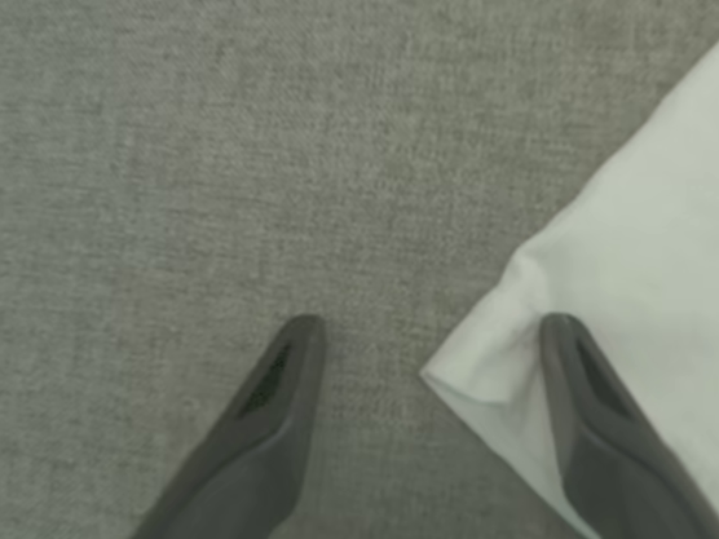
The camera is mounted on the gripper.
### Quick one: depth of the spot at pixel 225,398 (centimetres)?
It's roughly 10.8 centimetres from the lens.

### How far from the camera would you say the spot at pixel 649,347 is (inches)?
The depth is 3.6 inches.

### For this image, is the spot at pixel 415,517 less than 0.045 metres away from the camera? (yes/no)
No

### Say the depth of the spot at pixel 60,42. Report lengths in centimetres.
About 12.8 centimetres.

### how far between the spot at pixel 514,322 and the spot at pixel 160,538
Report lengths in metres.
Looks like 0.058 metres.

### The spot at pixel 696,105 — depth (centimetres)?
9.5 centimetres or so.

